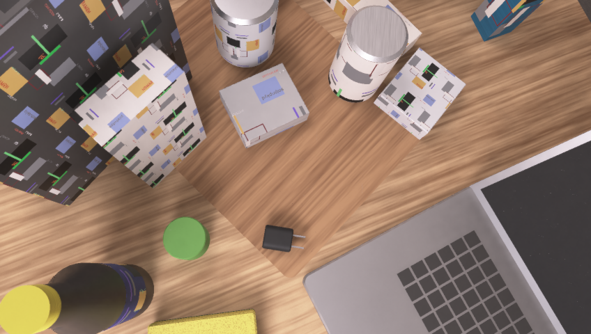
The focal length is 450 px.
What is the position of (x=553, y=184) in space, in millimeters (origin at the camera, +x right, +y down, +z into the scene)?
(278, 19, 479)

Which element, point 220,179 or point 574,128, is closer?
point 220,179

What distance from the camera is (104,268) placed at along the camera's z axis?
37.0 centimetres

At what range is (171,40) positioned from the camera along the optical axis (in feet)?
1.478

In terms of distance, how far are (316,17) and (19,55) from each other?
0.389 meters

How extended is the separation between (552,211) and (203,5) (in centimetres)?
48.8

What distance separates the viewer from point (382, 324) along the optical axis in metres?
0.504

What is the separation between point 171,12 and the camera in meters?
0.416

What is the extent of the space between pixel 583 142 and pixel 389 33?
0.734ft

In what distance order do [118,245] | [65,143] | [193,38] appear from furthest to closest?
[193,38] > [118,245] > [65,143]

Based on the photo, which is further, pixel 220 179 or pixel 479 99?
pixel 479 99

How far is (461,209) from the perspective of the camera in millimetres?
543

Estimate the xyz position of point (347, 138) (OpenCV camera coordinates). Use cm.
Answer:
(6.5, -3.6, 56.1)

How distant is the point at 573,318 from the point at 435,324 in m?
0.154

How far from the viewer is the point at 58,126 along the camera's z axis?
0.387 metres

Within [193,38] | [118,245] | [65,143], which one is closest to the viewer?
[65,143]

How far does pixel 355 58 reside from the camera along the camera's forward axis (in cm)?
46.6

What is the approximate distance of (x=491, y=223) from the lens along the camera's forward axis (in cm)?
54.3

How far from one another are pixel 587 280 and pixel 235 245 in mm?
388

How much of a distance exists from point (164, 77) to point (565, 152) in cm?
40.4

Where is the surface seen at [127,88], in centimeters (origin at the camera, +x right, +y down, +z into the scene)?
(-13.4, -6.3, 35.4)

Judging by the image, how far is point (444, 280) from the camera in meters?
0.521

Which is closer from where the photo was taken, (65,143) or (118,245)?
(65,143)
